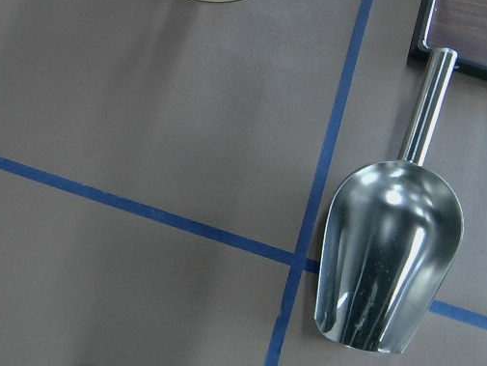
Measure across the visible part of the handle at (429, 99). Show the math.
Real size: about 8.9 cm
Edge pixels: (410, 161), (446, 48)
Apparent size = sqrt((446 - 410)^2 + (161 - 48)^2) = 119 px
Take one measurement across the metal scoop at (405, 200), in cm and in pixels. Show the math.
Real size: about 8.7 cm
Edge pixels: (348, 177), (462, 223)
Apparent size = sqrt((462 - 348)^2 + (223 - 177)^2) = 123 px
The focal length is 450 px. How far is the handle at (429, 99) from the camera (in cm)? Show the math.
Depth = focal length * real size / apparent size = 450 * 8.9 / 119 = 33.7 cm
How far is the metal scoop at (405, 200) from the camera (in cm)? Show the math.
Depth = focal length * real size / apparent size = 450 * 8.7 / 123 = 31.8 cm
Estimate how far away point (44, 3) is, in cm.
41.8
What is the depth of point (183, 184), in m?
0.377
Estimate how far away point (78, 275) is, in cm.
36.0
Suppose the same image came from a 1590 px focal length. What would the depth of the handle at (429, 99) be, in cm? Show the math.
Depth = focal length * real size / apparent size = 1590 * 8.9 / 119 = 118.9 cm
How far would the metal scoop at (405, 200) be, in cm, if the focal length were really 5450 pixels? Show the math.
Depth = focal length * real size / apparent size = 5450 * 8.7 / 123 = 385.5 cm
